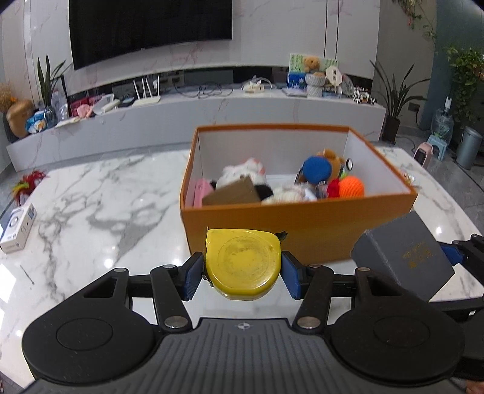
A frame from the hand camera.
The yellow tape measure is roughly 43 millimeters across.
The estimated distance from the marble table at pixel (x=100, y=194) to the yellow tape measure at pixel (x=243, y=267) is 423 millimeters.
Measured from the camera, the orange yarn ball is 263 millimeters away.
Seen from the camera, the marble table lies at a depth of 418 millimeters.
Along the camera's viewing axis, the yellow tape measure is 120 millimeters out.
